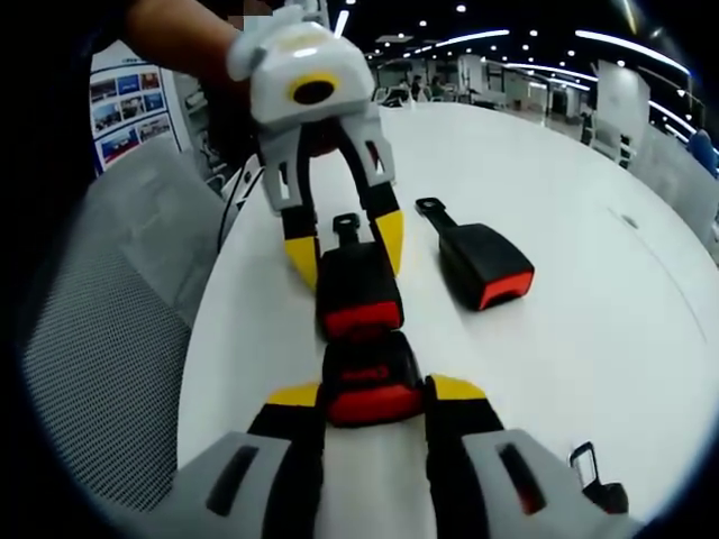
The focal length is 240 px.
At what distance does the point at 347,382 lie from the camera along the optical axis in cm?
10.4

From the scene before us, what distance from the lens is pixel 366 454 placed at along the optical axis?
9.7 cm

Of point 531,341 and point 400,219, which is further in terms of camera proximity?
point 400,219

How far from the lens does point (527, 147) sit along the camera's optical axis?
42.6 centimetres

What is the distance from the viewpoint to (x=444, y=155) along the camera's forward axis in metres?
0.376

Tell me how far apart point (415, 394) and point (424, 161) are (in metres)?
0.367

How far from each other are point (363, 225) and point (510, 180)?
244 millimetres

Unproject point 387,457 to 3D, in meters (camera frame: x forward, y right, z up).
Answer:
(0.094, 0.010, -0.093)

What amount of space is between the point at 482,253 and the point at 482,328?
0.050 metres

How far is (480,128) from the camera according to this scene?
0.566m

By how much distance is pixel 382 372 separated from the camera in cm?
10.6

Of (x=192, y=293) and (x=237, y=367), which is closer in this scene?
(x=237, y=367)

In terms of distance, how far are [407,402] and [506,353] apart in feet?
0.239

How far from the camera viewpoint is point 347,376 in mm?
106

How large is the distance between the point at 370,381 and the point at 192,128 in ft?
7.931

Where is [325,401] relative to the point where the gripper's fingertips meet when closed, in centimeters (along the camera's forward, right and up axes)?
(-2.5, -2.4, 0.1)

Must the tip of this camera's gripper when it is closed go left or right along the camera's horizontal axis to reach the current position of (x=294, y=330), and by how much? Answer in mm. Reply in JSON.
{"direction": "left", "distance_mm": 55}

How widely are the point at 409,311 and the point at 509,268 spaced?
0.073 metres

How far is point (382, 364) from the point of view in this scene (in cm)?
11.0

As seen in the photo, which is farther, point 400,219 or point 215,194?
point 215,194

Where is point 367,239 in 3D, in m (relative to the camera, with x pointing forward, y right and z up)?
(0.218, 0.001, 0.033)

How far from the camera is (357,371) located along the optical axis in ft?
0.354

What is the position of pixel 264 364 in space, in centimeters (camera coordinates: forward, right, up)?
(14.1, -6.9, -6.0)

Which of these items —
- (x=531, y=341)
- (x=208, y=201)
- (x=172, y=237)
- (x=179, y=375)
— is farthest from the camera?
(x=208, y=201)

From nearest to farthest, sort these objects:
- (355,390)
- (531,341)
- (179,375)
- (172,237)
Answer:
(355,390) < (531,341) < (179,375) < (172,237)

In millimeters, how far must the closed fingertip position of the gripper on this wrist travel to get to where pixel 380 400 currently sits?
27

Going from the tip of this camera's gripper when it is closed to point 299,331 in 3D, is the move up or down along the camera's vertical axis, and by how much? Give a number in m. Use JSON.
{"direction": "up", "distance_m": 0.022}
